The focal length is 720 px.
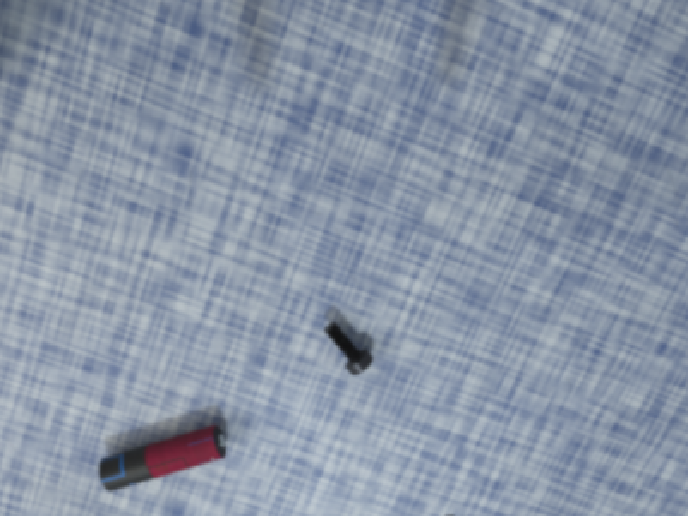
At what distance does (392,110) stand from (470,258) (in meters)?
0.063

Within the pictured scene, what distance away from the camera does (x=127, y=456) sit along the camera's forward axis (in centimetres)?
29.0

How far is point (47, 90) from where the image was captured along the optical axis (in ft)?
0.876

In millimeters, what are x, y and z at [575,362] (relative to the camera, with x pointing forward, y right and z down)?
(287, 95, 43)

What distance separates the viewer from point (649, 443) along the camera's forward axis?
29.5 cm

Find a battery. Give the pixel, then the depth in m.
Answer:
(162, 458), 0.286 m

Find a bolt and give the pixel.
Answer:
[349, 350]

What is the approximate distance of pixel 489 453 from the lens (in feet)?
0.978

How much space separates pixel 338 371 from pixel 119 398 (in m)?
0.091

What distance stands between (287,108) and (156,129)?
0.048 m

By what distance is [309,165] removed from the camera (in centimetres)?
27.1

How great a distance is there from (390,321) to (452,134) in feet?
0.249

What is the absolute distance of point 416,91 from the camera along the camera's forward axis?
0.866 ft

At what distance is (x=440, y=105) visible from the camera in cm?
26.5

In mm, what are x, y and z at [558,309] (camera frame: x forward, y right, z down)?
(282, 86, 20)

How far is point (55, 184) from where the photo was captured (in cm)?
27.5
